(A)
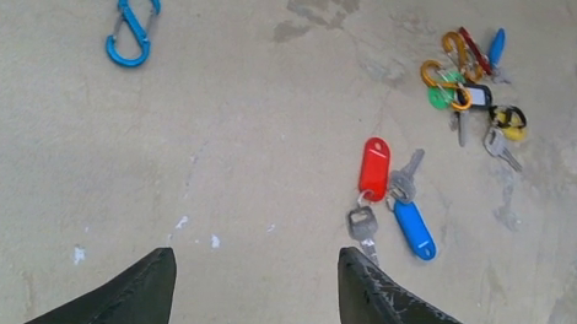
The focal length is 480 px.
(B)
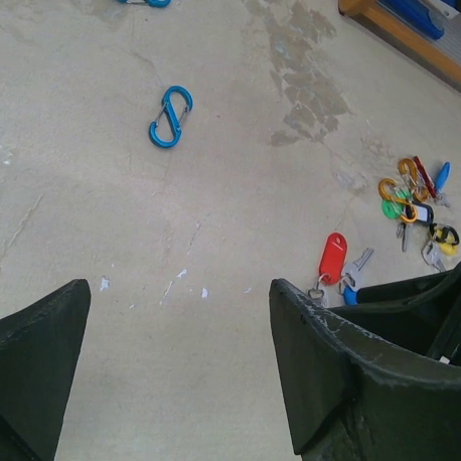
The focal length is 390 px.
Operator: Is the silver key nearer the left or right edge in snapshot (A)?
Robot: right
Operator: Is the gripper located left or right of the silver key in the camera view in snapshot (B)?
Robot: left
